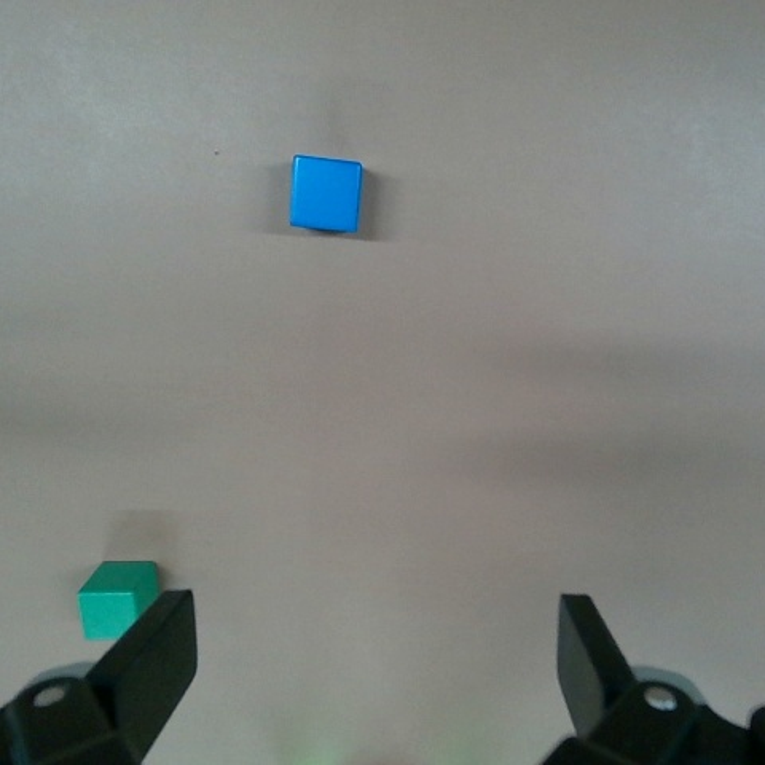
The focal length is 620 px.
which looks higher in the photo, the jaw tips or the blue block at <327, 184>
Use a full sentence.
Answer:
The blue block at <327, 184> is higher in the photo.
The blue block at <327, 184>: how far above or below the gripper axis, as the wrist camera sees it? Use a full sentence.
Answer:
The up/down offset of the blue block at <327, 184> from the tool axis, in the end effector's frame, is 171 mm up.
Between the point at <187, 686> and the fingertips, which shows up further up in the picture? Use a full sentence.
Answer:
In the picture, the fingertips appear further up.
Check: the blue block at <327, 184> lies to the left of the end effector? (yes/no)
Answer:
yes
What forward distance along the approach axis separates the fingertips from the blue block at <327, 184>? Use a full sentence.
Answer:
Along the tool axis, the blue block at <327, 184> sits beyond the tool tip by 302 mm.
